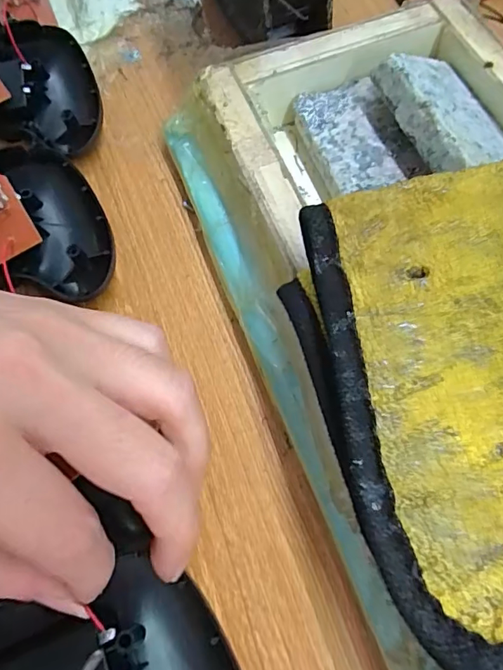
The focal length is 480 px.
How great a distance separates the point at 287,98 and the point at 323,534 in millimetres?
189

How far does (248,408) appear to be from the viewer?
198mm

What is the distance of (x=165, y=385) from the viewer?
14.3 cm

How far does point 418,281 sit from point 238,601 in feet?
0.411

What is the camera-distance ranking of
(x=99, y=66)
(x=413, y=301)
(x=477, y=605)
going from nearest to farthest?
(x=477, y=605)
(x=413, y=301)
(x=99, y=66)

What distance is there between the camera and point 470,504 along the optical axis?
0.124 m

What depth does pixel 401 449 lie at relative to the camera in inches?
5.12

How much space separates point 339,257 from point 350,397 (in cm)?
4.2

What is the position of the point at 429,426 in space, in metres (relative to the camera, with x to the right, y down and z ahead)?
(0.050, 0.025, 0.132)

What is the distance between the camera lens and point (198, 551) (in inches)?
7.16

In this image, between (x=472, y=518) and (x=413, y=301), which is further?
(x=413, y=301)

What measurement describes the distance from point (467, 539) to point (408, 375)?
4.4 cm

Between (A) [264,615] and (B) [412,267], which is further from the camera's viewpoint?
(A) [264,615]

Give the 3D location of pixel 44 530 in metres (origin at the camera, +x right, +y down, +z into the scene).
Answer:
(-0.048, 0.045, 0.124)

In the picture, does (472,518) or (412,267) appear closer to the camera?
(472,518)

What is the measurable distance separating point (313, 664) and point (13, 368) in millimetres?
134

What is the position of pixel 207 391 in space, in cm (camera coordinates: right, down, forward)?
(-1.7, 2.2, 20.3)

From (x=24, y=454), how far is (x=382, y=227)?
0.372 feet

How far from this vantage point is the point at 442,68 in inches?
8.17

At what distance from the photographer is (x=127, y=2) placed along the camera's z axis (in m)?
0.293

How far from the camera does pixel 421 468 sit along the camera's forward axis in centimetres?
12.7

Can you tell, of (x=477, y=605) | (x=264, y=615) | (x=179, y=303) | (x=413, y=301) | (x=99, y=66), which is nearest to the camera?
(x=477, y=605)

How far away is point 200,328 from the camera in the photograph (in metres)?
0.213
